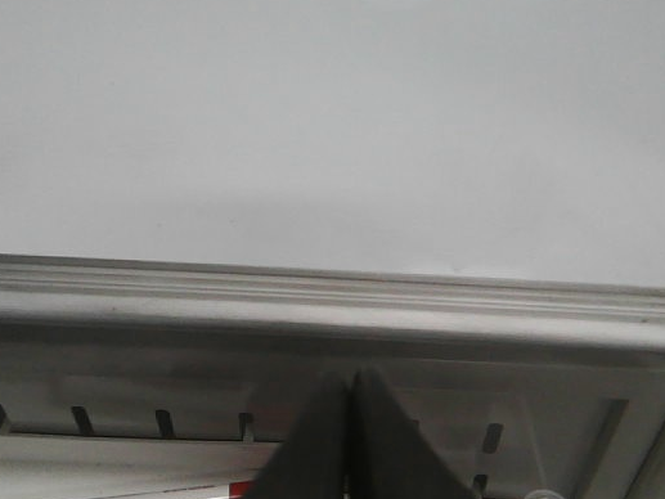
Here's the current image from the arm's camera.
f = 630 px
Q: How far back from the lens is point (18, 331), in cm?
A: 21.7 centimeters
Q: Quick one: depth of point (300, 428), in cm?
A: 9.1 centimeters
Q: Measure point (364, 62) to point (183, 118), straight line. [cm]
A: 6.0 centimeters
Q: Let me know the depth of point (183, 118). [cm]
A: 20.1 centimeters
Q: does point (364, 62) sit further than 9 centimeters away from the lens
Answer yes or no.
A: Yes
